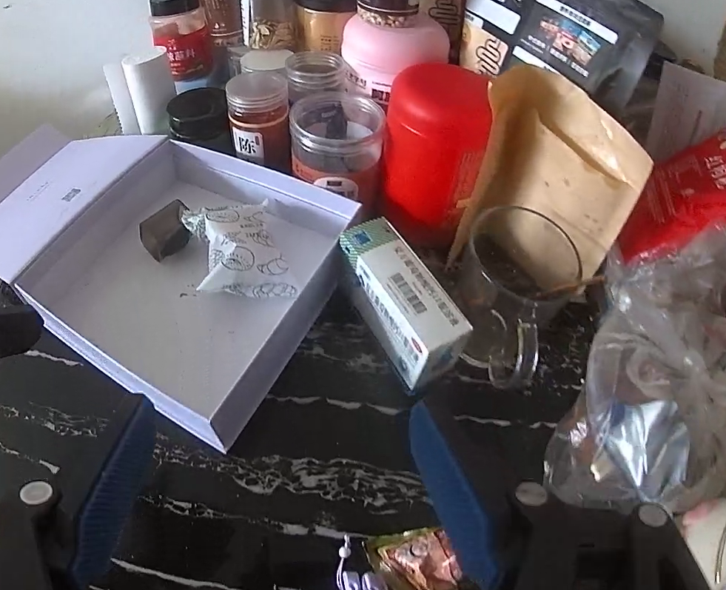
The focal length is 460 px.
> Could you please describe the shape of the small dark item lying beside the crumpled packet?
It is a small, chunky block with flat sides.
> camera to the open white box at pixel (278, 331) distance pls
Its depth is about 12.3 inches.
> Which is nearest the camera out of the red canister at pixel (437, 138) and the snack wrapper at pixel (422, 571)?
The snack wrapper.
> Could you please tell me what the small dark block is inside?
The open white box
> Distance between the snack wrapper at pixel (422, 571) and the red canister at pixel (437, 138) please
That's roughly 11.9 inches.
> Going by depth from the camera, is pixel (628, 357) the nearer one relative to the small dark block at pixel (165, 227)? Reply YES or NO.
YES.
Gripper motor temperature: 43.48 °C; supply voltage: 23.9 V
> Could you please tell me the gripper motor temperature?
43.48 °C
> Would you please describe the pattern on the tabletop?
White marble-like veins on black
